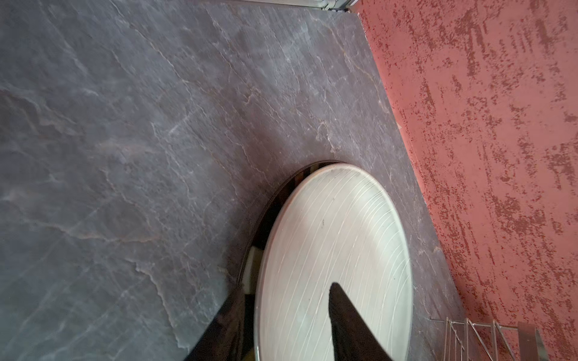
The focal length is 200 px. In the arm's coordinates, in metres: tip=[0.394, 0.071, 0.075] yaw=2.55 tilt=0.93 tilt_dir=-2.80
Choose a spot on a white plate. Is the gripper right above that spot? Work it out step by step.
White plate: pixel (336, 237)
Going straight down, the gripper lands at: (248, 282)
Gap right in the image ≈ 0.097 m
Gap up in the image ≈ 0.022 m
Image right, in the arm's axes = (cos(yaw), sin(yaw)) = (cos(2.55), sin(2.55)) = (-0.830, 0.558)
Image up, in the arm's axes = (-sin(yaw), cos(yaw)) = (-0.558, -0.830)
Move = gap right × image right + gap up × image up = 0.097 × (-0.830, 0.558) + 0.022 × (-0.558, -0.830) = (-0.093, 0.036) m
New position = tip + move = (0.394, 0.071) + (-0.093, 0.036) = (0.301, 0.107) m
Length of the move = √((-0.093)² + 0.036²) = 0.100 m
Lined up (within 0.02 m)? 0.100 ≥ 0.02, so no
